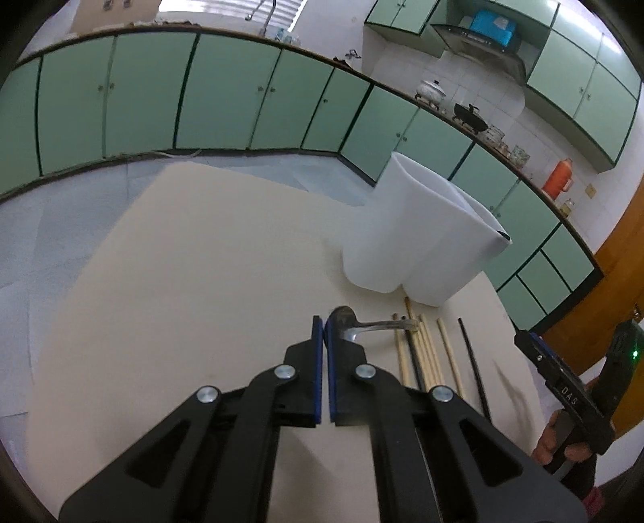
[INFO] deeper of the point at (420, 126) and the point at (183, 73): The point at (420, 126)
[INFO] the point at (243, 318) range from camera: 17 cm
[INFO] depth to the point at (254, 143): 139 cm
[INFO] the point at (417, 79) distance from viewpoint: 172 cm
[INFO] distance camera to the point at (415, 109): 138 cm
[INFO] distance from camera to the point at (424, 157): 146 cm
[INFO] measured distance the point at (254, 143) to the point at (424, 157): 112 cm
